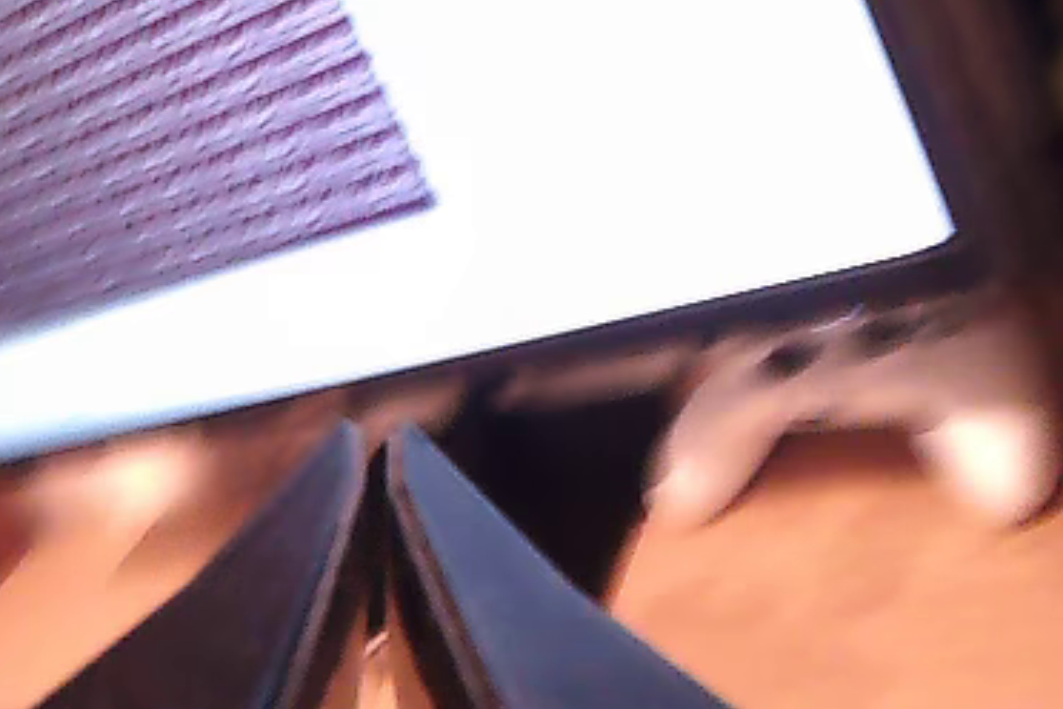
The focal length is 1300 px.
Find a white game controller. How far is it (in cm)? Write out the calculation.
Location: (947, 370)
Edge pixels: (681, 410), (1047, 410)
Span in the image = 1047 − 681 = 366 px
Real span ≈ 14.5 cm
Depth = focal length × real span / span in the image = 1300 × 14.5 / 366 = 51.5 cm
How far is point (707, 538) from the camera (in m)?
0.541
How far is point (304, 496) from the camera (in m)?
0.112
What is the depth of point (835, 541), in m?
0.503
